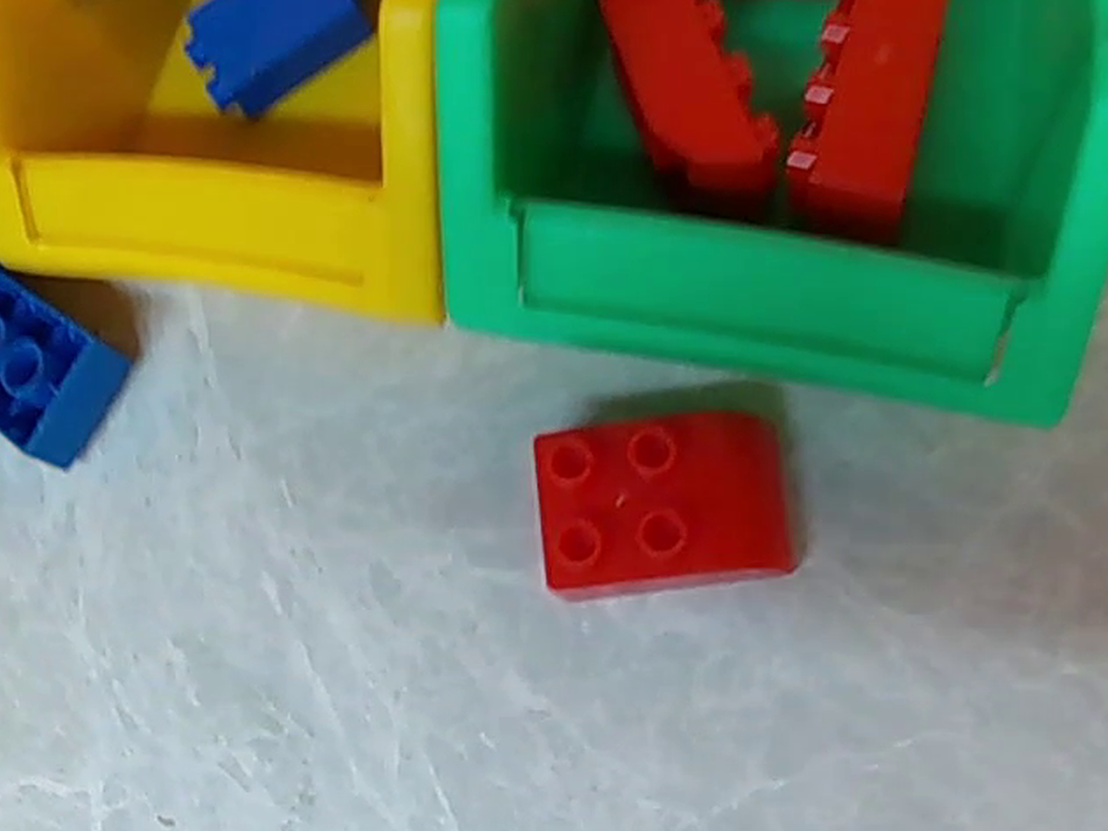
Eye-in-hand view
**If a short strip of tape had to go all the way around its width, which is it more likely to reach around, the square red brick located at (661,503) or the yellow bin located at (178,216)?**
the square red brick

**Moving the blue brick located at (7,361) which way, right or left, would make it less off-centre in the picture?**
right

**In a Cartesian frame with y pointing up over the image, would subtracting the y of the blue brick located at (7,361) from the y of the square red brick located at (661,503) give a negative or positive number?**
negative

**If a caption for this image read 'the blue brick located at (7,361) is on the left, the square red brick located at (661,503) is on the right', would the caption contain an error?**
no

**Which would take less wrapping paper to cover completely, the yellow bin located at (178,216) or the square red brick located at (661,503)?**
the square red brick

